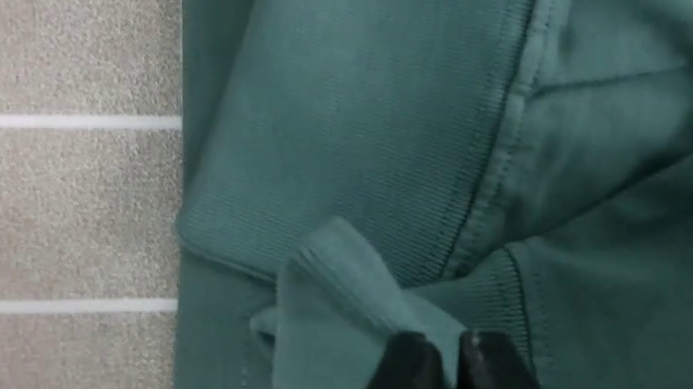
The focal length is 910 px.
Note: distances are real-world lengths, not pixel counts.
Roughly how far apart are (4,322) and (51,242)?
0.064 ft

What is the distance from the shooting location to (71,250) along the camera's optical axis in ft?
0.653

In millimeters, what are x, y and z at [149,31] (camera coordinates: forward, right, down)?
(196, -41, -34)

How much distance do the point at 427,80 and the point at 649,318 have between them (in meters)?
0.069

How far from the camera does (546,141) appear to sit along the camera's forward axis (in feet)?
0.614

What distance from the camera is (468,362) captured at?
0.104m

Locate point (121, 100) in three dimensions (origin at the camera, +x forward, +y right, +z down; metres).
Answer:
(0.197, -0.047, -0.020)

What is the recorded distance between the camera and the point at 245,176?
0.192 metres

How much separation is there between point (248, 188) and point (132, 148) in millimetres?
27

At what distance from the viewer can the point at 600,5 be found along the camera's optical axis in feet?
0.603

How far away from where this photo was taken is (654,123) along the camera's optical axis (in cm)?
18.8

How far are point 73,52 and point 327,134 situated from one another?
0.184 feet

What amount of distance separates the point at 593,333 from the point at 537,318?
0.013 m

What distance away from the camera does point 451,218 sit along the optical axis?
0.626ft

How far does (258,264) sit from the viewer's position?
0.194 meters

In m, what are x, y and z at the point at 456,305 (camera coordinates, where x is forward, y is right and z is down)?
(0.190, 0.023, 0.023)

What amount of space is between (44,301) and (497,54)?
10.9 centimetres

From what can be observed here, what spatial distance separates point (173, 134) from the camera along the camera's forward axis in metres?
0.197
